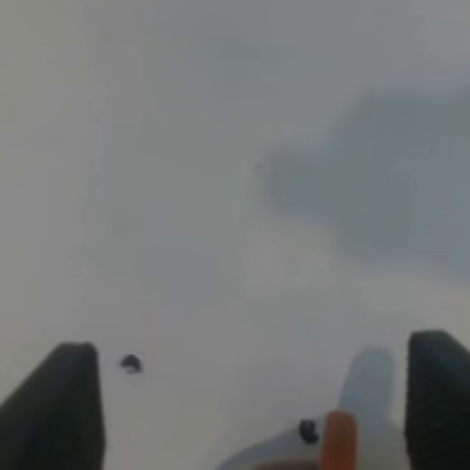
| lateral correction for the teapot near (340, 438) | Right. |
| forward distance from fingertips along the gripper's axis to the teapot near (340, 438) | 10.3 centimetres. |
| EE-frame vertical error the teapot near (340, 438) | 10.5 centimetres down. |
